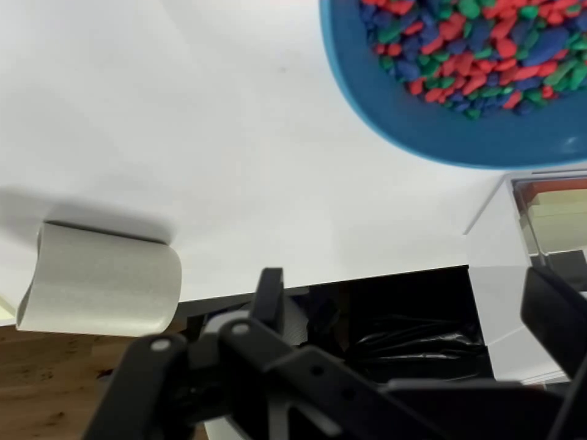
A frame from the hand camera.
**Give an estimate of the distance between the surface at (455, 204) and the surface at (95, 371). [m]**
2.307

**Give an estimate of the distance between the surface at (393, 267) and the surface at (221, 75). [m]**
0.327

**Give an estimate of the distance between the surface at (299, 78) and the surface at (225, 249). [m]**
0.229

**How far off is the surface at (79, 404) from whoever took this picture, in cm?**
219.0

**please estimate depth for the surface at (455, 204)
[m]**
0.358

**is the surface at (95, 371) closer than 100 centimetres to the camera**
no

